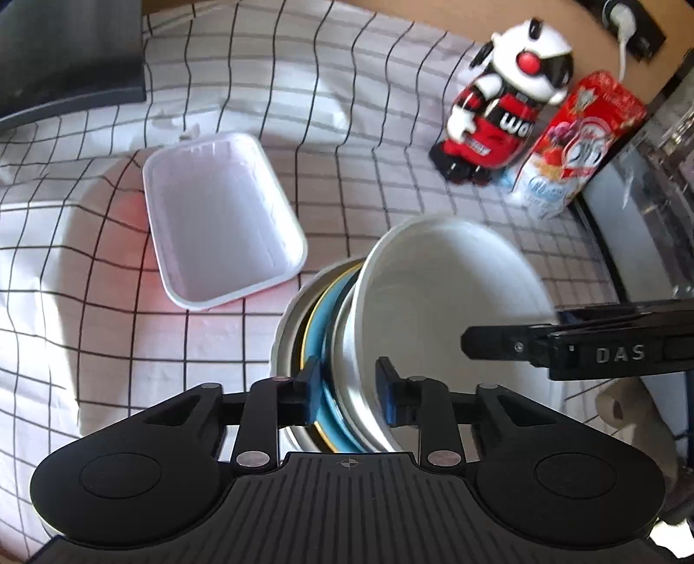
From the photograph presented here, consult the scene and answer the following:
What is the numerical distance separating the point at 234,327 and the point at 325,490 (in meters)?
0.217

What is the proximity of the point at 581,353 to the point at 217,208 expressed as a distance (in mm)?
307

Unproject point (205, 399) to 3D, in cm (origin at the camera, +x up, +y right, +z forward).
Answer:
(-3.2, -4.0, 8.1)

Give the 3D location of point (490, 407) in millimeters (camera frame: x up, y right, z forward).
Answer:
(-33, 38, 78)

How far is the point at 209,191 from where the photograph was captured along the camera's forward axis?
295 mm

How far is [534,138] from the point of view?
0.342m

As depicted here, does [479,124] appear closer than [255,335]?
No

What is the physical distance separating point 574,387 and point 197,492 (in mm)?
418

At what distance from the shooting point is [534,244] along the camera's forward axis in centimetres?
40.1

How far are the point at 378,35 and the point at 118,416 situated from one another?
0.462m

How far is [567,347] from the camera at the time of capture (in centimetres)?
11.0

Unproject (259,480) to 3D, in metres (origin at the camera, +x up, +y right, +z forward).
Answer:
(-0.038, -0.017, 0.053)

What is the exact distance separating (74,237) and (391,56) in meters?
0.402

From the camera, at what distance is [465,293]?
0.166 metres

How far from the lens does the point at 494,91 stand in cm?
27.3

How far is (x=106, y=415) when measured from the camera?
0.185 metres

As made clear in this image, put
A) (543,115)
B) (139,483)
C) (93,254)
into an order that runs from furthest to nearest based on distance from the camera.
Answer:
(543,115)
(93,254)
(139,483)

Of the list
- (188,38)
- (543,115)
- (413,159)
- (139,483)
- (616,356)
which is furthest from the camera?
(413,159)

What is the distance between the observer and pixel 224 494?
0.049 meters

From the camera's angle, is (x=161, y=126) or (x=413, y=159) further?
(x=413, y=159)

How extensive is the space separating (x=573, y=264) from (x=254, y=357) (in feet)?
1.511

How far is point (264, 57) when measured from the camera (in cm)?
27.7
